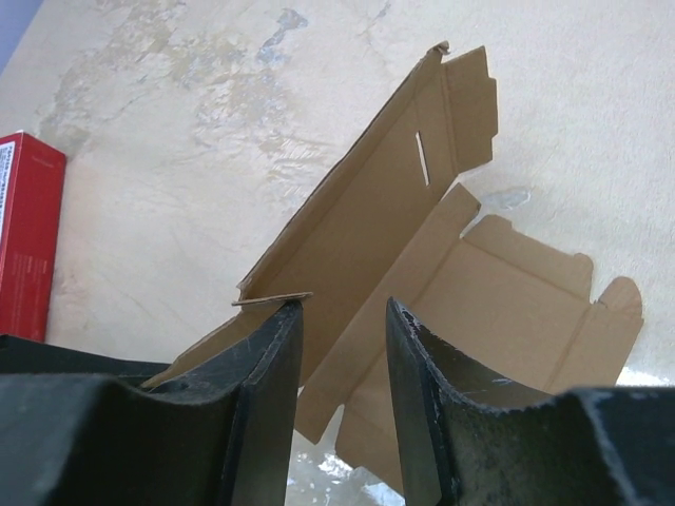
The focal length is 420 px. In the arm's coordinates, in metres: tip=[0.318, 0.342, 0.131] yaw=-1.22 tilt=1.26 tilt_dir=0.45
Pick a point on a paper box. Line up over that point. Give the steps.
Paper box: pixel (392, 211)
Going straight down, the gripper lands at: (400, 353)
Offset right in the image ≈ 0.012 m
Offset up in the image ≈ 0.061 m
Image right, in the arm's axes = (cos(yaw), sin(yaw)) = (cos(-1.22), sin(-1.22)) = (0.344, -0.939)
Image up, in the arm's axes = (-sin(yaw), cos(yaw)) = (0.939, 0.344)
Move = offset right × image right + offset up × image up = 0.012 × (0.344, -0.939) + 0.061 × (0.939, 0.344) = (0.061, 0.010) m
New position = tip + move = (0.318, 0.342) + (0.061, 0.010) = (0.379, 0.352) m
Length of the move = √(0.061² + 0.010²) = 0.062 m
Lined up already (within 0.02 m)? 0.062 ≥ 0.02, so no
